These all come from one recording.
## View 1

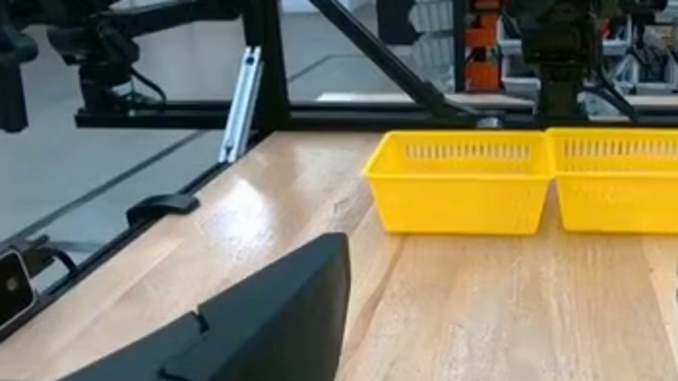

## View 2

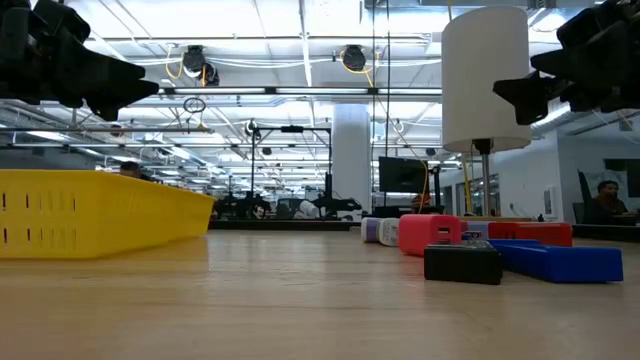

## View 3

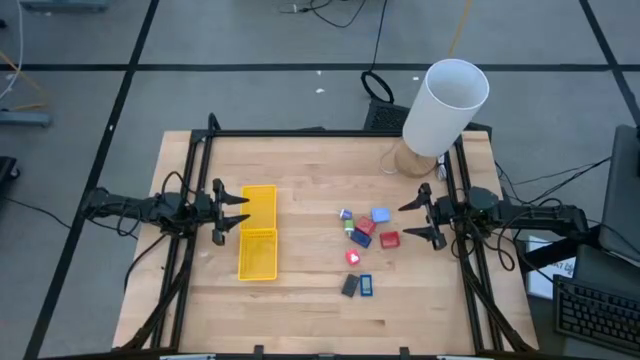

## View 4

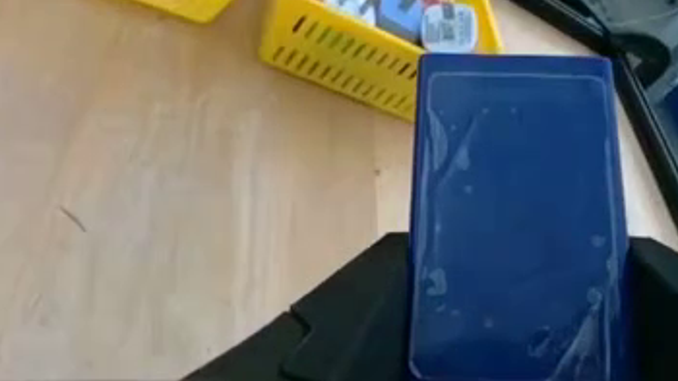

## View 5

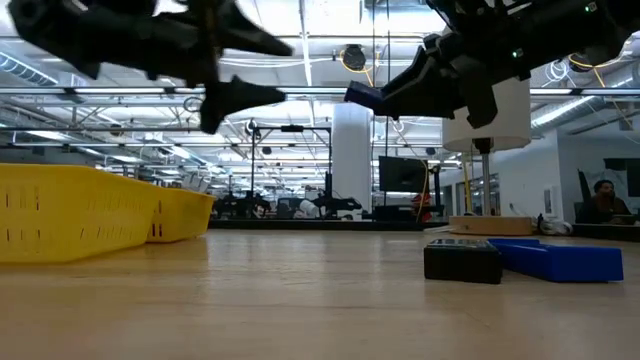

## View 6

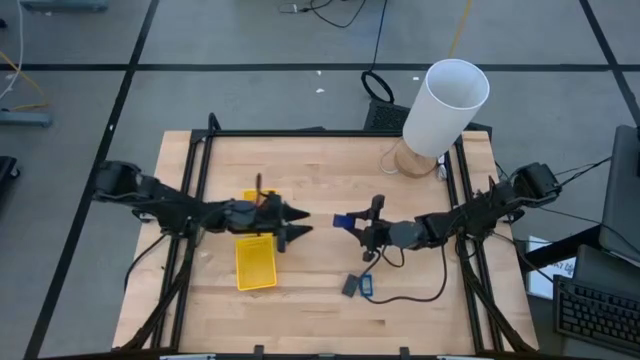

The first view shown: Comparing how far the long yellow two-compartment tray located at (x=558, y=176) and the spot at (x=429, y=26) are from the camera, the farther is the spot at (x=429, y=26).
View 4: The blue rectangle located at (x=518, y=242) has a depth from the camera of nine centimetres.
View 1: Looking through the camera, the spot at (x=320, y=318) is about nine centimetres away.
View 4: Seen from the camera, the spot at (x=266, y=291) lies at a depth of twenty-seven centimetres.
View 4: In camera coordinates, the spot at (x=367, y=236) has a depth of thirty-one centimetres.
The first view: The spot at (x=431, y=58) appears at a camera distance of two hundred eighty centimetres.
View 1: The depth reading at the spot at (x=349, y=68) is three hundred sixty-five centimetres.
